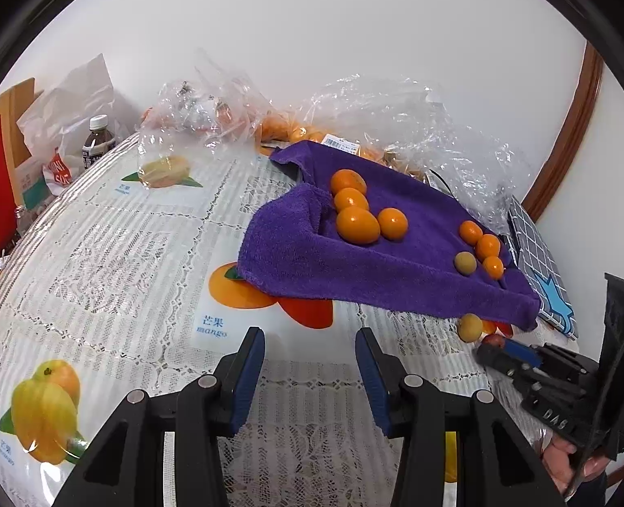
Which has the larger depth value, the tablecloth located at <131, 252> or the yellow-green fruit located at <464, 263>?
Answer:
yellow-green fruit
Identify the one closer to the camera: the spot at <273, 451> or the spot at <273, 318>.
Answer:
spot at <273, 451>
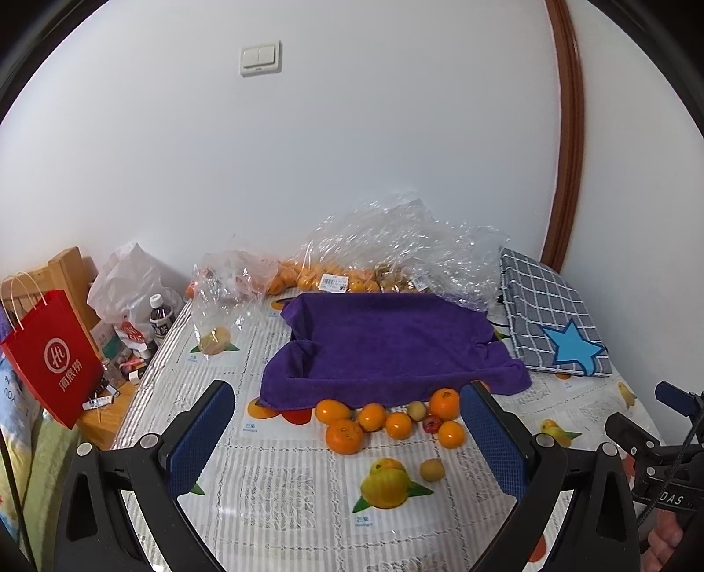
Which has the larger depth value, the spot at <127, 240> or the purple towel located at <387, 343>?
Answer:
spot at <127, 240>
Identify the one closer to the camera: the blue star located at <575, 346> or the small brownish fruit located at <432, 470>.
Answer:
small brownish fruit
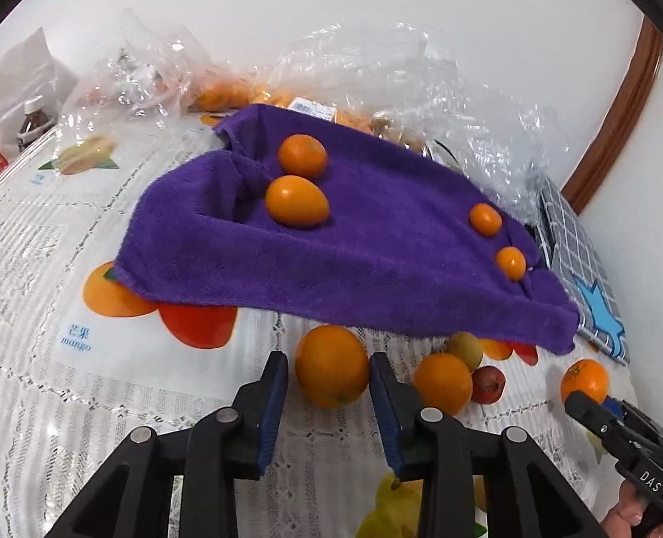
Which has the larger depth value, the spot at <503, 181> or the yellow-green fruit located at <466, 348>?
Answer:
spot at <503, 181>
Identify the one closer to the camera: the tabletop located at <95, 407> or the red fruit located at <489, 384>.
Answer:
tabletop
